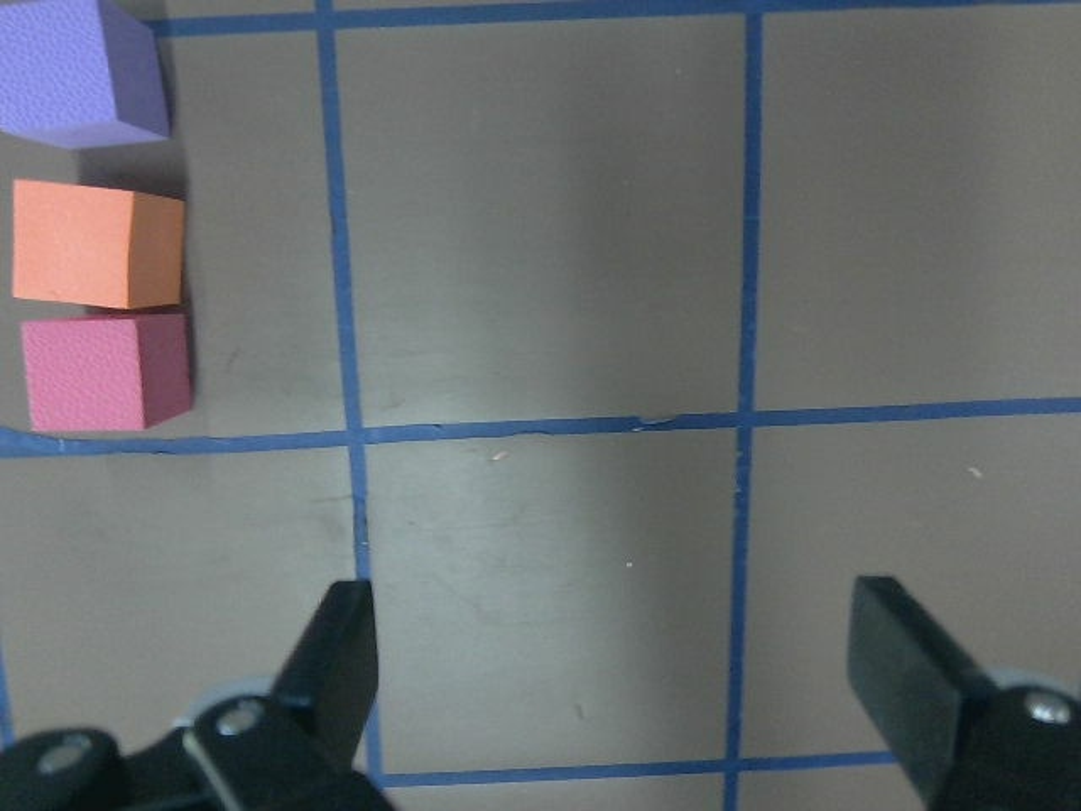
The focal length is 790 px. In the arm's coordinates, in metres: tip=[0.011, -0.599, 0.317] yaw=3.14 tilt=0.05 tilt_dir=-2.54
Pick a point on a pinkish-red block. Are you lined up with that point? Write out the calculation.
Pinkish-red block: pixel (103, 372)
Where the gripper would land: (563, 371)
Gap right in the picture: about -0.246 m
Gap up in the picture: about 0.014 m
Picture right, in the arm's axes = (cos(yaw), sin(yaw)) = (cos(3.14), sin(3.14)) = (-1.000, 0.002)
Picture up, in the arm's axes = (-sin(yaw), cos(yaw)) = (-0.002, -1.000)
Move = gap right * picture right + gap up * picture up = -0.246 * (-1.000, 0.002) + 0.014 * (-0.002, -1.000) = (0.246, -0.014) m
Goal = tip + move = (0.011, -0.599) + (0.246, -0.014) = (0.257, -0.613) m
Length of the move = sqrt(0.246^2 + (-0.014)^2) = 0.246 m
Lined up (within 0.02 m)? 0.246 >= 0.02, so no
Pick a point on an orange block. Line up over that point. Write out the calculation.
Orange block: pixel (92, 245)
Where the gripper would land: (563, 371)
Gap right in the picture: about -0.243 m
Gap up in the picture: about 0.080 m
Picture right, in the arm's axes = (cos(yaw), sin(yaw)) = (cos(3.14), sin(3.14)) = (-1.000, 0.002)
Picture up, in the arm's axes = (-sin(yaw), cos(yaw)) = (-0.002, -1.000)
Move = gap right * picture right + gap up * picture up = -0.243 * (-1.000, 0.002) + 0.080 * (-0.002, -1.000) = (0.243, -0.080) m
Goal = tip + move = (0.011, -0.599) + (0.243, -0.080) = (0.254, -0.679) m
Length of the move = sqrt(0.243^2 + (-0.080)^2) = 0.256 m
Lined up already (within 0.02 m)? 0.256 >= 0.02, so no
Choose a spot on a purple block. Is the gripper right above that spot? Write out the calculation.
Purple block: pixel (80, 71)
Where the gripper would land: (563, 371)
Gap right in the picture: about -0.236 m
Gap up in the picture: about 0.164 m
Picture right, in the arm's axes = (cos(yaw), sin(yaw)) = (cos(3.14), sin(3.14)) = (-1.000, 0.002)
Picture up, in the arm's axes = (-sin(yaw), cos(yaw)) = (-0.002, -1.000)
Move = gap right * picture right + gap up * picture up = -0.236 * (-1.000, 0.002) + 0.164 * (-0.002, -1.000) = (0.236, -0.164) m
Goal = tip + move = (0.011, -0.599) + (0.236, -0.164) = (0.247, -0.763) m
Length of the move = sqrt(0.236^2 + (-0.164)^2) = 0.287 m
Lined up (within 0.02 m)? 0.287 >= 0.02, so no
